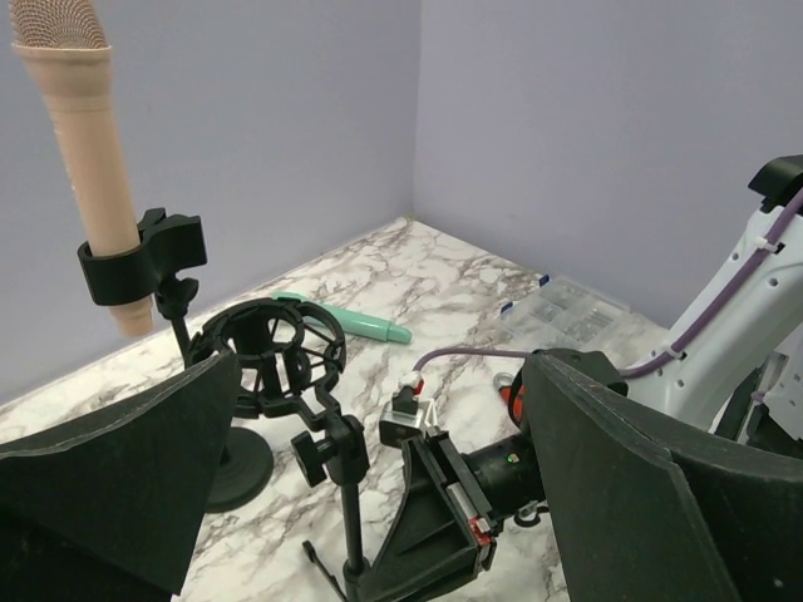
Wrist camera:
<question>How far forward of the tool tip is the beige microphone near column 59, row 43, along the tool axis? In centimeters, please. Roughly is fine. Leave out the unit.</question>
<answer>21</answer>
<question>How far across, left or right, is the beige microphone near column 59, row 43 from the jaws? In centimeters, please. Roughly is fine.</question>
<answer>left 19</answer>
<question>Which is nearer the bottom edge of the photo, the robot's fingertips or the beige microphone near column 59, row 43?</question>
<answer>the robot's fingertips</answer>
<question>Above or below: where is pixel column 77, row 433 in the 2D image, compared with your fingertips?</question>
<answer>below</answer>
